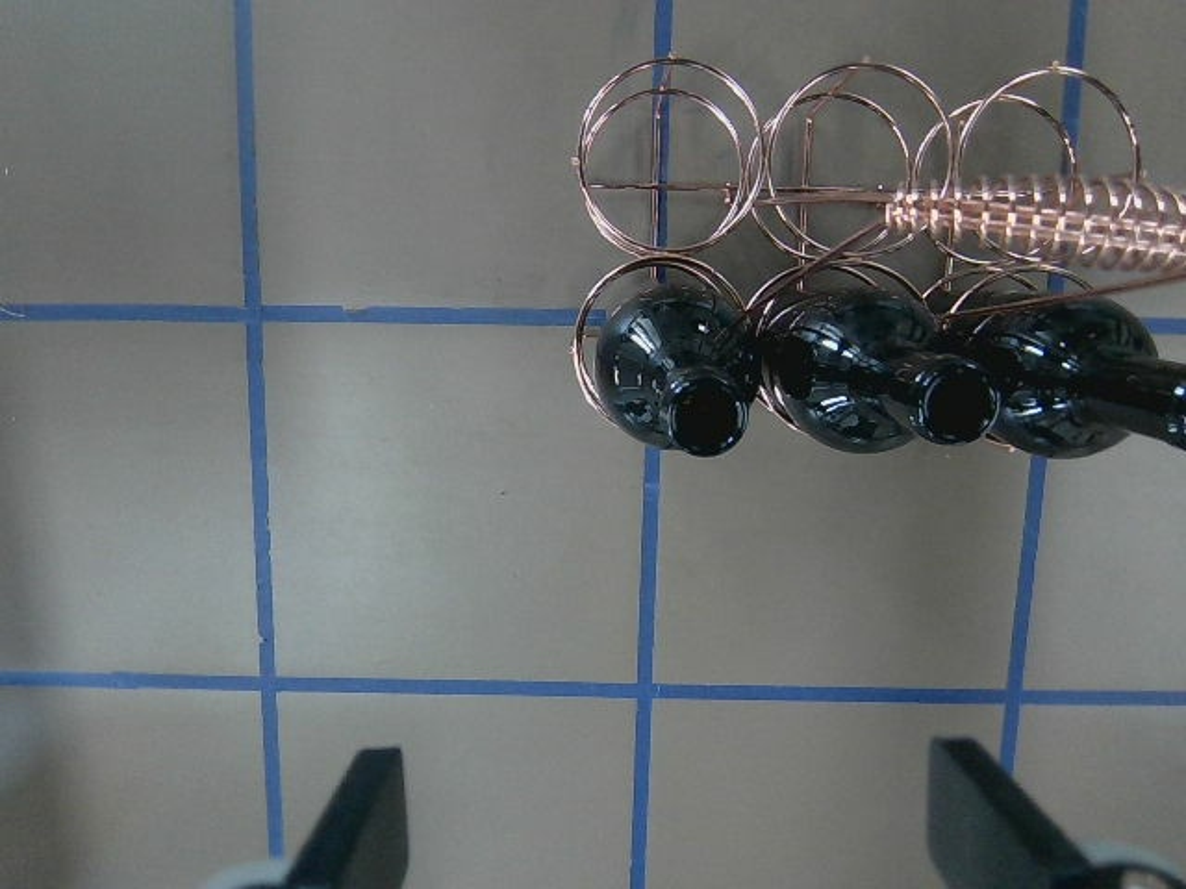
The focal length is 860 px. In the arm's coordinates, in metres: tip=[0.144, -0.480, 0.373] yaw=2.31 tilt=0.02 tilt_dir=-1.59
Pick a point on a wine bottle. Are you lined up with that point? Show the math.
Wine bottle: pixel (677, 371)
Spot straight below the gripper: (625, 476)
Offset right in the image ≈ 0.015 m
Offset up in the image ≈ 0.069 m
Image right, in the arm's axes = (cos(yaw), sin(yaw)) = (cos(2.31), sin(2.31)) = (-0.674, 0.739)
Image up, in the arm's axes = (-sin(yaw), cos(yaw)) = (-0.739, -0.674)
Move = offset right × image right + offset up × image up = 0.015 × (-0.674, 0.739) + 0.069 × (-0.739, -0.674) = (-0.061, -0.035) m
Goal = tip + move = (0.144, -0.480) + (-0.061, -0.035) = (0.083, -0.515) m
Length of the move = √((-0.061)² + (-0.035)²) = 0.070 m
Lined up (within 0.02 m)? 0.070 ≥ 0.02, so no
